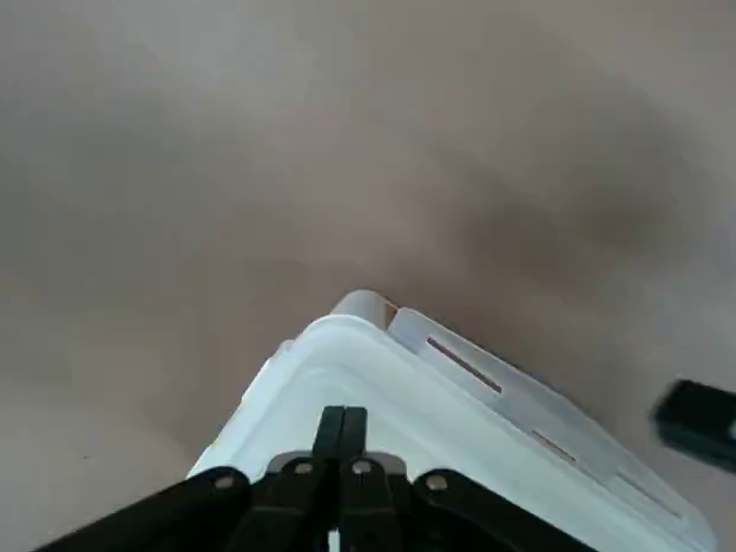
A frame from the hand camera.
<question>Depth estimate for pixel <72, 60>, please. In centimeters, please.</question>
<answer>around 27.9 cm</answer>
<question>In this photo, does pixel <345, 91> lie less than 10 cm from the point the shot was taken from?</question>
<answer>no</answer>
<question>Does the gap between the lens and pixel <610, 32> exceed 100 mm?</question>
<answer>yes</answer>
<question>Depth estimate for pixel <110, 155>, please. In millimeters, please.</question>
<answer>around 286 mm</answer>
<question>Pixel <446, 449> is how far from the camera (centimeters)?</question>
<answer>around 15.8 cm</answer>
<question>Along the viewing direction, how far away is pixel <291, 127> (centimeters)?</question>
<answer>around 27.5 cm</answer>
